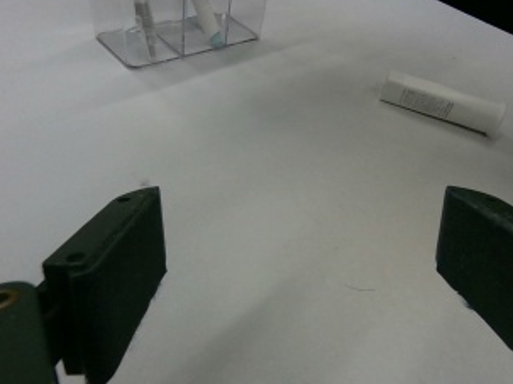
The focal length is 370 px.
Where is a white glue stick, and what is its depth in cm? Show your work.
Pixel: (420, 95)
Endpoints: (385, 85), (500, 120)
Span in the image = √((500 − 385)² + (120 − 85)²) = 120 px
True span ≈ 8.7 cm
Distance = focal length × true span ÷ span in the image = 370 × 8.7 ÷ 120 = 26.8 cm
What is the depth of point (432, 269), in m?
0.186
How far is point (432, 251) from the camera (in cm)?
19.4
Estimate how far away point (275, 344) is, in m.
0.145
